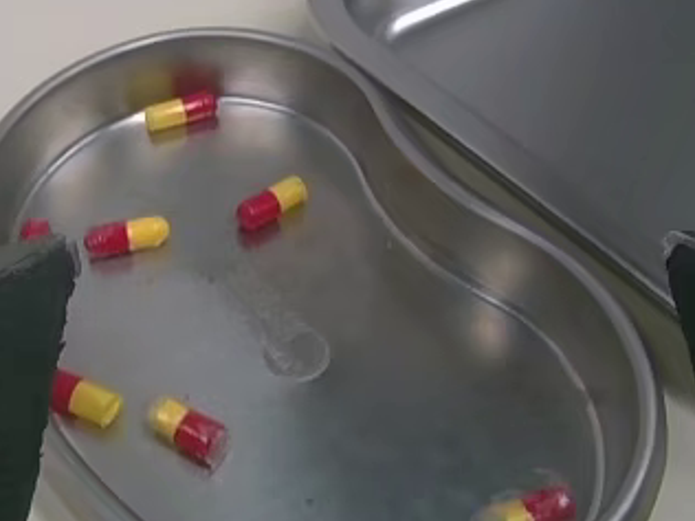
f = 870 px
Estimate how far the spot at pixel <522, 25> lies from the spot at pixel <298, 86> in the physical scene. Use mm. 92 millimeters
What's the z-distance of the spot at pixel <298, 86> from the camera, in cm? 24.6 centimeters
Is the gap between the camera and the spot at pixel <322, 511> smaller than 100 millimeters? No
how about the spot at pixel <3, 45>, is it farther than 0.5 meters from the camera No
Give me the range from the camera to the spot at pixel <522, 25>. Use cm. 29.1 centimeters
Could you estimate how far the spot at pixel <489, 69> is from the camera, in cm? 27.2 centimeters
